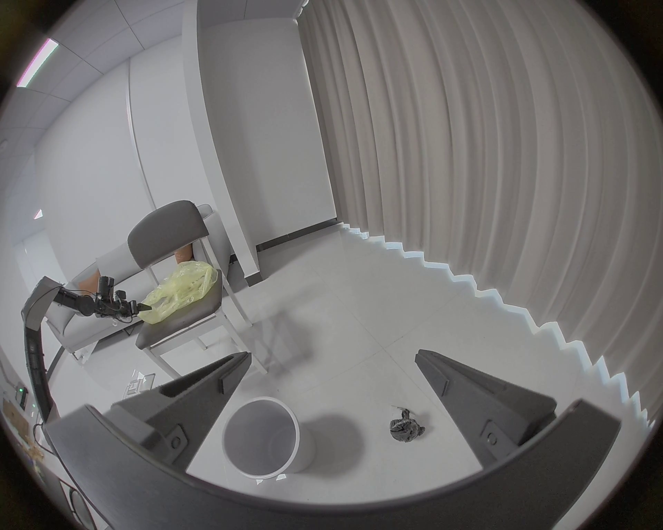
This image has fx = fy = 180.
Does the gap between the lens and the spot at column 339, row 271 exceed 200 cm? nope
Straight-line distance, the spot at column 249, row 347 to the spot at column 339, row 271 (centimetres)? approx. 81.9 cm
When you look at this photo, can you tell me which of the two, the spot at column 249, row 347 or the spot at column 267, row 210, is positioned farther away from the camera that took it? the spot at column 267, row 210
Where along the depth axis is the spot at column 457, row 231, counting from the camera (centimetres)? approx. 91.1 cm
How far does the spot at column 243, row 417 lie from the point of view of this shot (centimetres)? approx. 39.8 cm
